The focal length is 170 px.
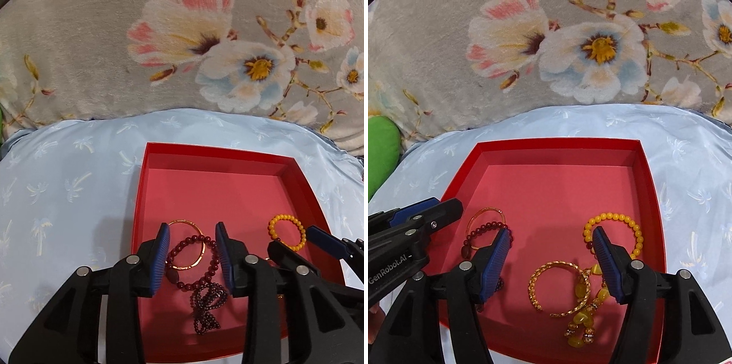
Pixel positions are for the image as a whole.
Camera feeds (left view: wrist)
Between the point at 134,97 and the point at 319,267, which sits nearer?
the point at 319,267

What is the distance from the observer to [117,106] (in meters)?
0.337

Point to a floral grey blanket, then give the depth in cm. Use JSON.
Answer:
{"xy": [163, 70], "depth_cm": 27.9}

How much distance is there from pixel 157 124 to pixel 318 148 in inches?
15.08

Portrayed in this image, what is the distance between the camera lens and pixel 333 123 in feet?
1.214

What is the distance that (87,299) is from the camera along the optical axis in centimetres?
5.2

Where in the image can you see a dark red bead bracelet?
[192, 243]

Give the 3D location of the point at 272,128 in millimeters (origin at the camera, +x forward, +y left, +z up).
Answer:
(352, -213, 128)

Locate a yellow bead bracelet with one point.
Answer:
(286, 219)

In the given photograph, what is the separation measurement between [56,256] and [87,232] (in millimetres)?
52

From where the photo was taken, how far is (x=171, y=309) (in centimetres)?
13.9

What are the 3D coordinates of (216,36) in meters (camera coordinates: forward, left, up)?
(0.219, -0.056, 0.257)

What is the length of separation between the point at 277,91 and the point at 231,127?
173 millimetres

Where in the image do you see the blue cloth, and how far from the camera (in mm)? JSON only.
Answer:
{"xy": [52, 196], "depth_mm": 193}

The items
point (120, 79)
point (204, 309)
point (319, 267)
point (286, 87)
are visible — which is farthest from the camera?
point (286, 87)

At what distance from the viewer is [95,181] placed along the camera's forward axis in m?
0.220

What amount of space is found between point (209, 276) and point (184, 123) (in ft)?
0.829

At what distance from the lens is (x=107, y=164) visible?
242 mm

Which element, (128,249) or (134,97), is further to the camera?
(134,97)

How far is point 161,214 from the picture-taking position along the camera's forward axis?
20.9 cm

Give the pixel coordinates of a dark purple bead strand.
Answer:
(208, 308)

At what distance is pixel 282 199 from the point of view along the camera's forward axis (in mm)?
246

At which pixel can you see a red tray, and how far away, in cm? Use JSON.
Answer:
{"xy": [219, 157], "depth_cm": 24.2}
